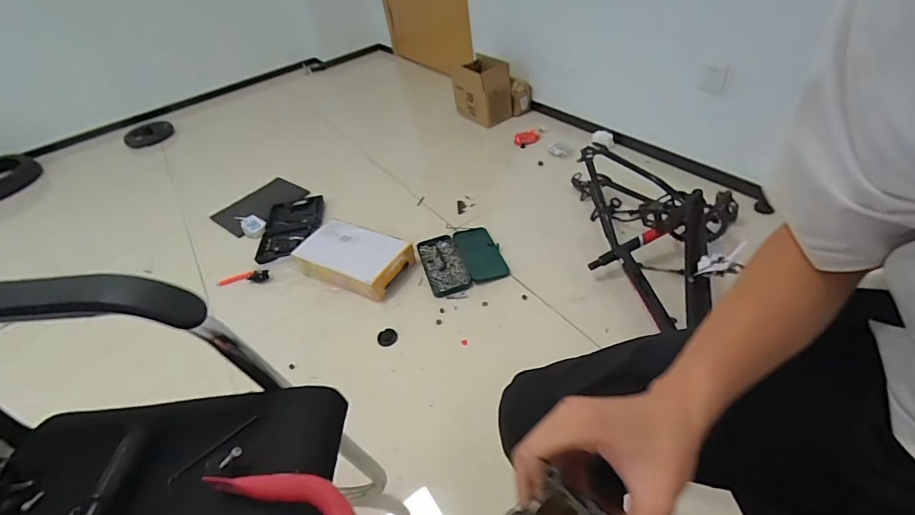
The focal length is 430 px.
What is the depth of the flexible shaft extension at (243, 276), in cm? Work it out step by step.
Endpoints: (218, 281), (270, 277)
Real size ≈ 17.4 cm
Size in pixels = √((270 − 218)² + (281 − 277)²) = 52 px
Depth = focal length × real size / size in pixels = 430 × 17.4 / 52 = 143.9 cm
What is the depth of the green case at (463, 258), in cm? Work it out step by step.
Endpoints: (424, 272), (499, 248)
Real size ≈ 24.9 cm
Size in pixels = √((499 − 424)² + (272 − 248)²) = 79 px
Depth = focal length × real size / size in pixels = 430 × 24.9 / 79 = 135.5 cm
